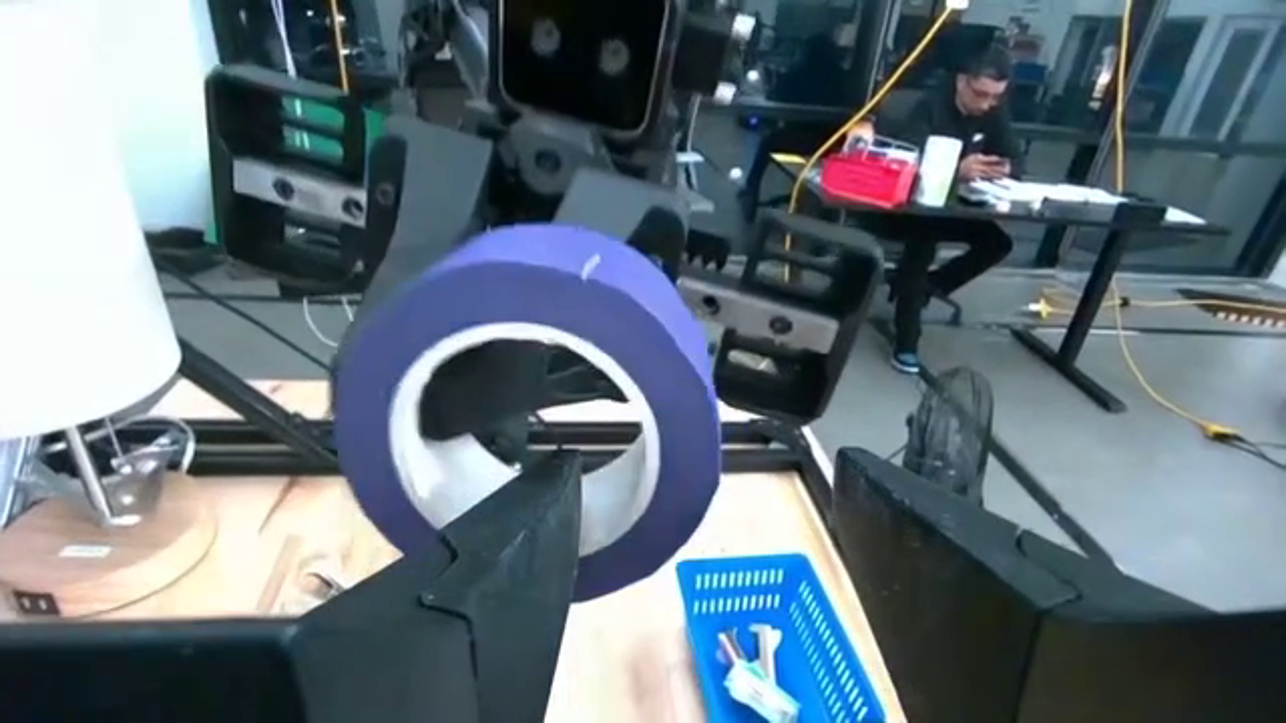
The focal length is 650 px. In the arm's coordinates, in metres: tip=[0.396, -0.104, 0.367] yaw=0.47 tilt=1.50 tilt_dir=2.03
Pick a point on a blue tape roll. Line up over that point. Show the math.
Blue tape roll: pixel (551, 284)
Going straight down, the gripper lands at: (714, 471)
Offset right in the image ≈ -0.028 m
Offset up in the image ≈ -0.003 m
Image right, in the arm's axes = (cos(yaw), sin(yaw)) = (cos(0.47), sin(0.47)) = (0.892, 0.453)
Image up, in the arm's axes = (-sin(yaw), cos(yaw)) = (-0.453, 0.892)
Move = offset right × image right + offset up × image up = -0.028 × (0.892, 0.453) + (-0.003) × (-0.453, 0.892) = (-0.024, -0.015) m
Target = tip + move = (0.396, -0.104) + (-0.024, -0.015) = (0.372, -0.119) m
Distance to move = √((-0.024)² + (-0.015)²) = 0.028 m
Lined up to begin with (within 0.02 m)? 0.028 ≥ 0.02, so no
